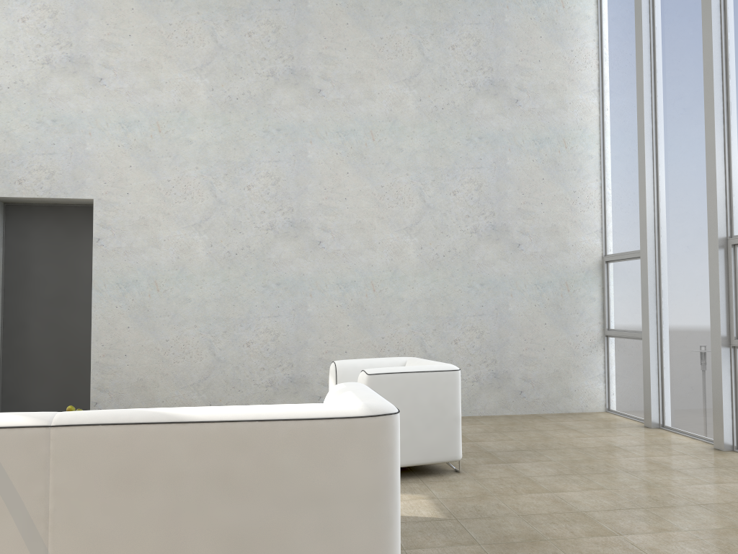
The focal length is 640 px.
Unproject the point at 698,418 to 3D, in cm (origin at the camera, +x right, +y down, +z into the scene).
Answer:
(272, 116, 528)

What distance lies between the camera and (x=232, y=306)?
606 cm

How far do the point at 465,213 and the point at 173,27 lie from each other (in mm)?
3358

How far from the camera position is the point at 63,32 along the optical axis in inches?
233

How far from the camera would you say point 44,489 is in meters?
2.28

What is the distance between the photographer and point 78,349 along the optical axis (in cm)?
615

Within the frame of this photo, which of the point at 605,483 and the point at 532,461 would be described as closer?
the point at 605,483

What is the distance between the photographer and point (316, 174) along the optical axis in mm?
6252

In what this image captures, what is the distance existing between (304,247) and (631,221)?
320 centimetres

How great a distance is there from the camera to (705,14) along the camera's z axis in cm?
504

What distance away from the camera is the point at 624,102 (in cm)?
638

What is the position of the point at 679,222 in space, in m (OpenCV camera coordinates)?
(2.68, -0.47, 5.53)

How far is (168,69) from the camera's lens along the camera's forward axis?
19.9 feet

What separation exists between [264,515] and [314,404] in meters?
0.45

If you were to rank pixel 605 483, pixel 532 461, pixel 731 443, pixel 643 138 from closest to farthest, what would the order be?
1. pixel 605 483
2. pixel 532 461
3. pixel 731 443
4. pixel 643 138

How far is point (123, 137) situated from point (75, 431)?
4295mm

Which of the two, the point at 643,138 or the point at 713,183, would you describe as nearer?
the point at 713,183

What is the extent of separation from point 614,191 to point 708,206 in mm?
1601

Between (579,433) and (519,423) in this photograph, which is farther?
(519,423)

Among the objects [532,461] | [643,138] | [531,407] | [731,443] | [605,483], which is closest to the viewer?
[605,483]

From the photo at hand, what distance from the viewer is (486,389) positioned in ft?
21.1

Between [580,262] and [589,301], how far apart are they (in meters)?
0.41

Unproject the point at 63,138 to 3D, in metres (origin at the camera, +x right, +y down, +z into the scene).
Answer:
(-2.81, -1.28, 5.89)
